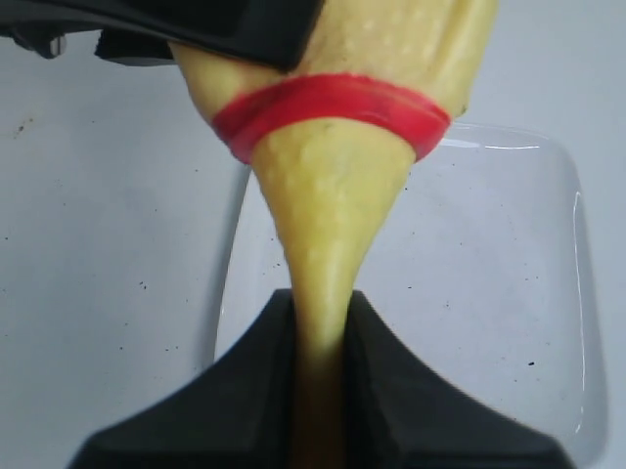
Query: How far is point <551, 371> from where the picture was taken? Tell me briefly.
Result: The image puts point <551, 371> at a depth of 0.307 m.
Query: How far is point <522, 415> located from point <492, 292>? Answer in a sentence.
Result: In the real scene, point <522, 415> and point <492, 292> are separated by 0.076 m, point to point.
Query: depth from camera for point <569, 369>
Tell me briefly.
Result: The distance from the camera to point <569, 369> is 0.307 m.
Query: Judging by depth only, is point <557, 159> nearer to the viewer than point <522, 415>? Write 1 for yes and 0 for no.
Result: 0
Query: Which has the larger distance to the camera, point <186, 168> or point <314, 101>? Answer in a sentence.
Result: From the camera's viewpoint, the farther of point <186, 168> and point <314, 101> is point <186, 168>.
